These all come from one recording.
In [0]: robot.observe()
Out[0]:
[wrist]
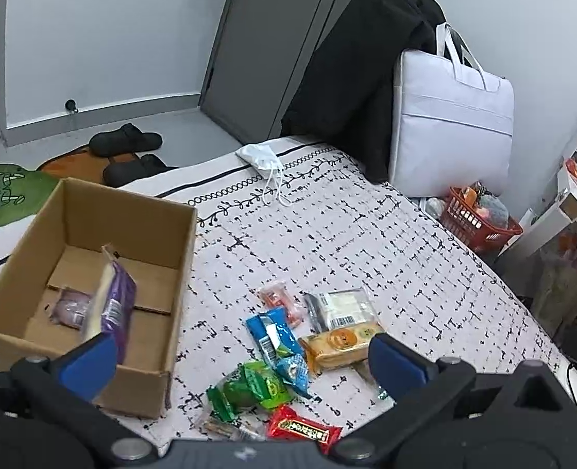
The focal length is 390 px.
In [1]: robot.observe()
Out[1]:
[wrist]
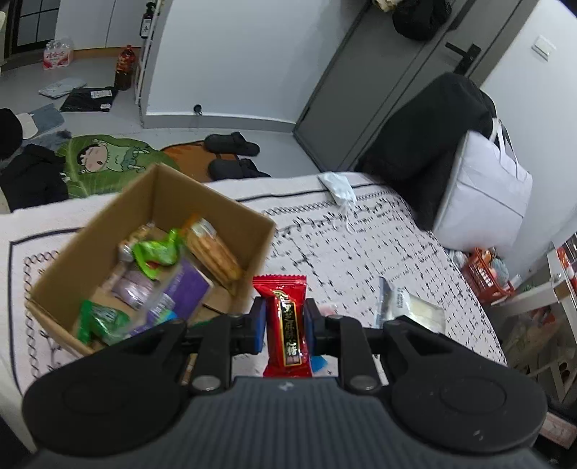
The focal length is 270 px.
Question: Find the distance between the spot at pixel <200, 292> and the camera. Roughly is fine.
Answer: 26 cm

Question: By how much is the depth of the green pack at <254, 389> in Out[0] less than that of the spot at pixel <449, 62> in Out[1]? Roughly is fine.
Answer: 45 cm

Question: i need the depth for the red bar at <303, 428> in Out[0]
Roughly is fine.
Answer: 32 cm

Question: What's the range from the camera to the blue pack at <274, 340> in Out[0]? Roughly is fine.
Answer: 39 cm

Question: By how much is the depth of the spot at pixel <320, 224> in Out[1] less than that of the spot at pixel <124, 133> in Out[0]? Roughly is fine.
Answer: 80 cm

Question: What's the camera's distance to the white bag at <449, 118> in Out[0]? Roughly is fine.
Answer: 70 cm

